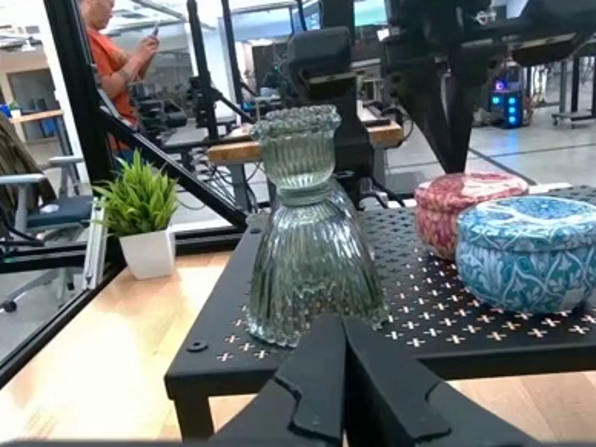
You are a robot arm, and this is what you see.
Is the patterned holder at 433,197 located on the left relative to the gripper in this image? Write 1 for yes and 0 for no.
0
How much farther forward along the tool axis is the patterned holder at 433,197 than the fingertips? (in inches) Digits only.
6.8
